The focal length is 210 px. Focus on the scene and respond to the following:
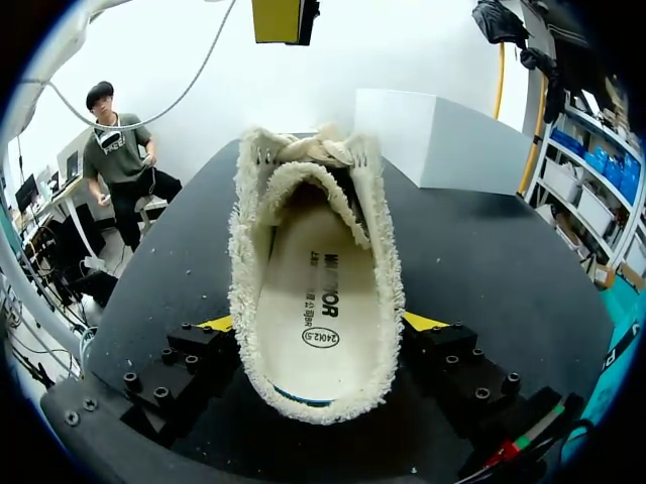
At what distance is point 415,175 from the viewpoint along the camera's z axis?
29.6 cm

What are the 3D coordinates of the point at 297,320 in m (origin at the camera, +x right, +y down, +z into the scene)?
(-0.014, 0.040, 0.101)

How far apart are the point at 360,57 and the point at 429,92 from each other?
544 mm

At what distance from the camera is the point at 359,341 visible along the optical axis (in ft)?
0.299

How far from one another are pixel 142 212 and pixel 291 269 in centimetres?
178.0

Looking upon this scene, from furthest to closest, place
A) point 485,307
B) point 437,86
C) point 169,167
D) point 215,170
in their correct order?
point 169,167
point 437,86
point 215,170
point 485,307

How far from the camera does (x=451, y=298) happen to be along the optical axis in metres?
0.142

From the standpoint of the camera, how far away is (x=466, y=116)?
0.218 metres

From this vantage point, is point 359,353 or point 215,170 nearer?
point 359,353

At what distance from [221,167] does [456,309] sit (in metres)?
0.410

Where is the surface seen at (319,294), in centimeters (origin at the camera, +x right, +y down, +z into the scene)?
(-0.3, 3.0, 11.4)

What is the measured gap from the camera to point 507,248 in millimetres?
189

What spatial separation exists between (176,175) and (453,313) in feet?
6.127

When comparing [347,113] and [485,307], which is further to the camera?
[347,113]

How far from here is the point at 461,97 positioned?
109.7cm

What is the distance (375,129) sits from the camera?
0.418m

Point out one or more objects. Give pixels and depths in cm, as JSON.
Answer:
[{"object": "insole", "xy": [315, 303], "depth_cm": 11.0}, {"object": "tongue", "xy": [303, 173], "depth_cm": 10.7}]

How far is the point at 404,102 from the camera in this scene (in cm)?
28.1
